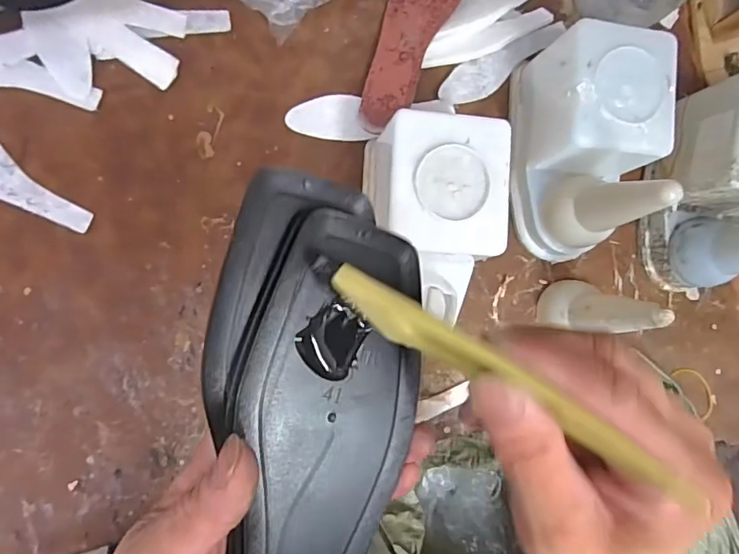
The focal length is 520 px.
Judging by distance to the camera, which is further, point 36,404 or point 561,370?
point 36,404

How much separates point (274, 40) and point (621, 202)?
0.354 meters

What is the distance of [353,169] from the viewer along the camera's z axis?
525mm

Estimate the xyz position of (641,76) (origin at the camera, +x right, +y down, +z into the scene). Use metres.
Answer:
(0.234, -0.172, 0.451)

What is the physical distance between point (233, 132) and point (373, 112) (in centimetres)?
13.7

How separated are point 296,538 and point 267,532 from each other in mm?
14

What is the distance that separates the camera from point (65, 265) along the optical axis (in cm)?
47.7

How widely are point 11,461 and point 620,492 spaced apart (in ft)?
1.662

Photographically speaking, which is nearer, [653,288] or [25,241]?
[25,241]

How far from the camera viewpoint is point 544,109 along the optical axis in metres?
0.494

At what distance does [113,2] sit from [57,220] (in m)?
0.198

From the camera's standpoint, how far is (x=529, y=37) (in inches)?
21.67

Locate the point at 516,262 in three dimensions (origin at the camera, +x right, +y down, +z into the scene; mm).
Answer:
(154, -15, 549)

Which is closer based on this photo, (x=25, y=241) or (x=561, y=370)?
(x=561, y=370)

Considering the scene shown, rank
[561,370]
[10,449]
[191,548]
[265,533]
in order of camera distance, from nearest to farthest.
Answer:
[561,370]
[191,548]
[265,533]
[10,449]

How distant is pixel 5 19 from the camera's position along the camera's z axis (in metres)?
0.462

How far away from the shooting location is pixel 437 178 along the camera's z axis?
0.422 metres

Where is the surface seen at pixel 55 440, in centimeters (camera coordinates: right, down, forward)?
(-28.3, 14.7, 47.3)

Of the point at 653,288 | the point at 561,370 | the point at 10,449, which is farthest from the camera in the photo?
the point at 653,288

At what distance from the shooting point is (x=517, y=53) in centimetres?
55.0

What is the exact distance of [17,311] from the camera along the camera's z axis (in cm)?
47.1

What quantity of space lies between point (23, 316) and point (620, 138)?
0.545 meters

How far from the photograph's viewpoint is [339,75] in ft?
1.723
